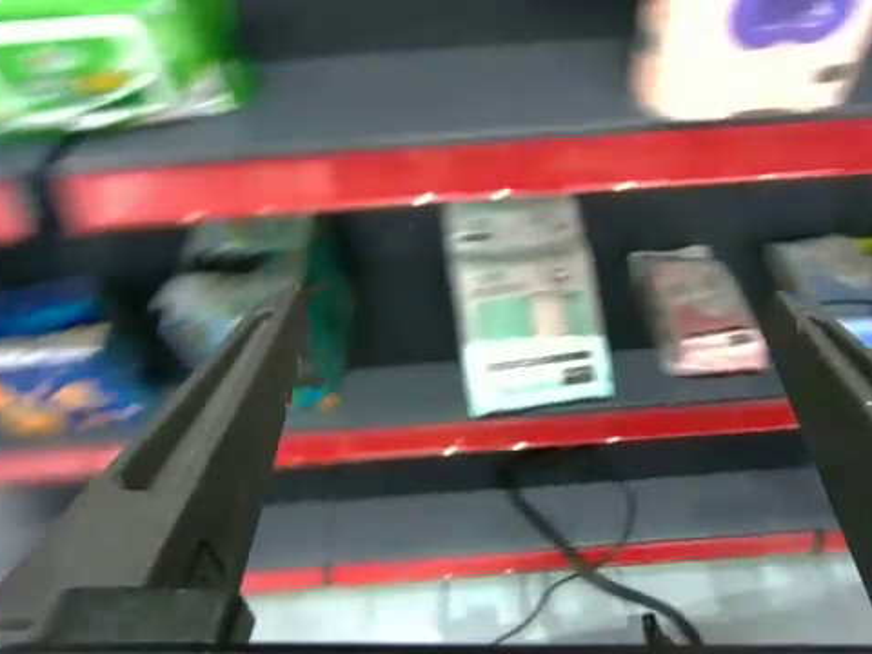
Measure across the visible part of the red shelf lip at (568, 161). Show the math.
Actual size ≈ 3.8 cm
Opposite edges: (567, 137), (571, 191)
Apparent size = √((571 − 567)² + (191 − 137)²) = 54 px
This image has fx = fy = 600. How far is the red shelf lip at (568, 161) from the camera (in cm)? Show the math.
Distance = focal length × actual size / apparent size = 600 × 3.8 / 54 = 42.2 cm
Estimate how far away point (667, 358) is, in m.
0.764
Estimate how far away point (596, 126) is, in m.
0.422
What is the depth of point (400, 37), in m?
0.514
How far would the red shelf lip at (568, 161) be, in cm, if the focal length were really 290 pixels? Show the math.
Distance = focal length × actual size / apparent size = 290 × 3.8 / 54 = 20.4 cm
